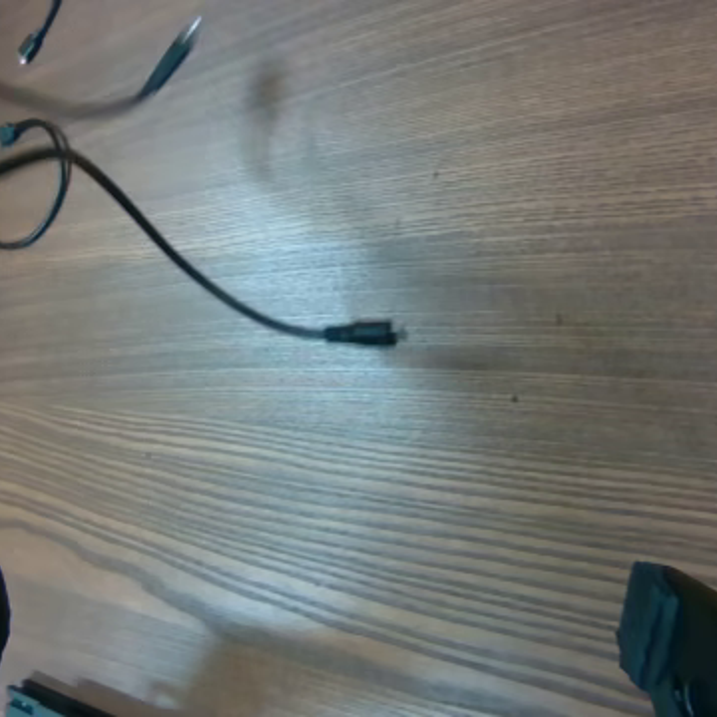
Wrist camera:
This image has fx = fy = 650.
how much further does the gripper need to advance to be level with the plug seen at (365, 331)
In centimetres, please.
30.0
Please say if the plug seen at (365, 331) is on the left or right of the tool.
right
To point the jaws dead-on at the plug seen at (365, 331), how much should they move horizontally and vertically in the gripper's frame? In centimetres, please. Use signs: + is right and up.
(2.2, -8.1)
